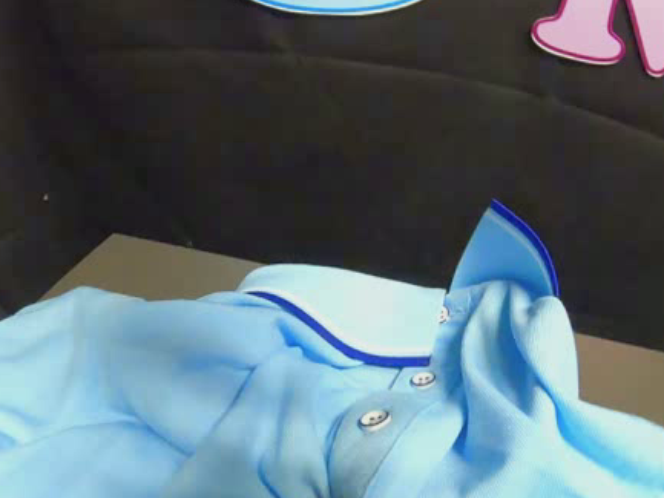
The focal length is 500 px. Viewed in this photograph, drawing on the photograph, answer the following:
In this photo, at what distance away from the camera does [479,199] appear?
73.7 cm

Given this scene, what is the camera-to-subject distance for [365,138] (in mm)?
727

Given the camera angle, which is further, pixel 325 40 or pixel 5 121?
pixel 5 121

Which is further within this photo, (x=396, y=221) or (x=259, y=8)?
(x=396, y=221)

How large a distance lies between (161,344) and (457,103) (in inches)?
23.46

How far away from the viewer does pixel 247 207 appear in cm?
85.5

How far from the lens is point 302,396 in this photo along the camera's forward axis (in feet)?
0.562

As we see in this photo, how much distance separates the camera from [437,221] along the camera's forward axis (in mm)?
777

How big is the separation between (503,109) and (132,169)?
0.626m

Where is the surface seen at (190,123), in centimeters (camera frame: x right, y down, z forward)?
(-22.7, -23.9, 77.3)

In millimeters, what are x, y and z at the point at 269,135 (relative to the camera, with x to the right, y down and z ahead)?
(-97, -203, 760)

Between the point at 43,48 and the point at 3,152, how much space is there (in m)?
0.274

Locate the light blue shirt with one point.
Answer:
[98, 471]

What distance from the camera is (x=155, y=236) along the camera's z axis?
940mm

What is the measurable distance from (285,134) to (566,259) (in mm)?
496

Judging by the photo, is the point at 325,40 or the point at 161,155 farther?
the point at 161,155

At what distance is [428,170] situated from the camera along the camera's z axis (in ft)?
2.399

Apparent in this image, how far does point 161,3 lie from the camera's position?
64.8cm
